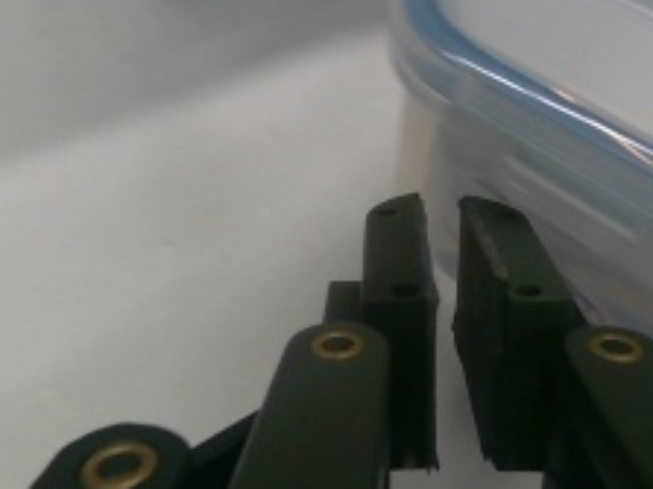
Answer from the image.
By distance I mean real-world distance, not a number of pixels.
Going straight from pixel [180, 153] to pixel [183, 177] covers 7 mm.
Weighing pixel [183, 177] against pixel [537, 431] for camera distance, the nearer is pixel [537, 431].
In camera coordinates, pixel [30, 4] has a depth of 186 mm.
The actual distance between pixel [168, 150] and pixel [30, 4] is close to 65 mm.
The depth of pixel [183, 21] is 184 mm.
